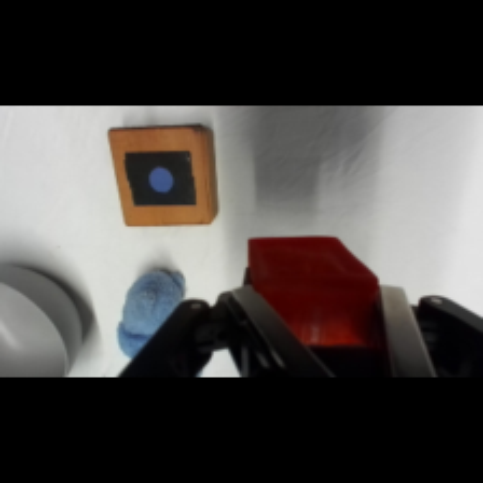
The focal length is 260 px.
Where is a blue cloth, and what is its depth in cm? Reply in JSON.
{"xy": [149, 307], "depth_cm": 25.1}
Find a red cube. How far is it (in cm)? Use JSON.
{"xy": [313, 292], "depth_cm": 11.1}
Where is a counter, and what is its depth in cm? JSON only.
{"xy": [410, 184], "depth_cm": 25.7}
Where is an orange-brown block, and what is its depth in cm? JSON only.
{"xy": [162, 175], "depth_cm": 23.6}
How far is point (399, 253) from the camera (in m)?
0.280
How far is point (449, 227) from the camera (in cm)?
26.7
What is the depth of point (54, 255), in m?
0.311
